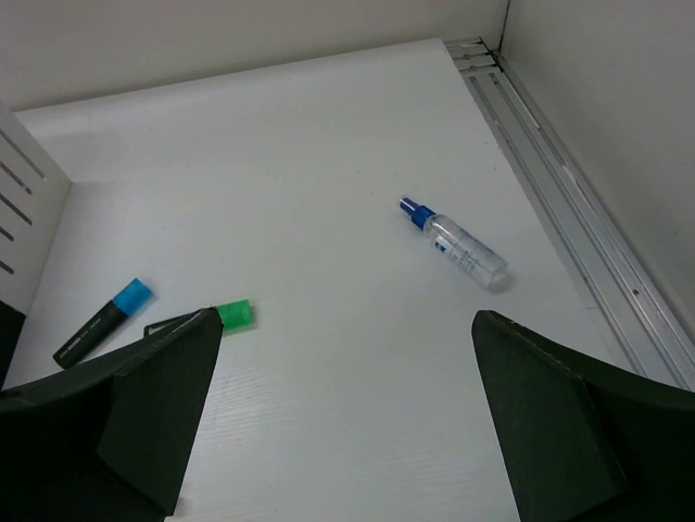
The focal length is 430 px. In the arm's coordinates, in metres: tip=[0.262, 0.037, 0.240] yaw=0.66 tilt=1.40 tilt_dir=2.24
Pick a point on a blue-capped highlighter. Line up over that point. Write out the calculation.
Blue-capped highlighter: at (134, 296)
Going straight down, the gripper lands at: (365, 435)
Gap right in the picture ≈ -0.229 m
Gap up in the picture ≈ 0.130 m
Picture right, in the arm's axes = (cos(yaw), sin(yaw)) = (cos(0.66), sin(0.66)) = (0.790, 0.613)
Picture up, in the arm's axes = (-sin(yaw), cos(yaw)) = (-0.613, 0.790)
Move = gap right · picture right + gap up · picture up = -0.229 · (0.790, 0.613) + 0.130 · (-0.613, 0.790) = (-0.261, -0.038) m
Goal = tip + move = (0.262, 0.037) + (-0.261, -0.038) = (0.001, -0.001) m
Distance to move = √((-0.261)² + (-0.038)²) = 0.264 m
Lined up to begin with (within 0.02 m)? 0.264 ≥ 0.02, so no
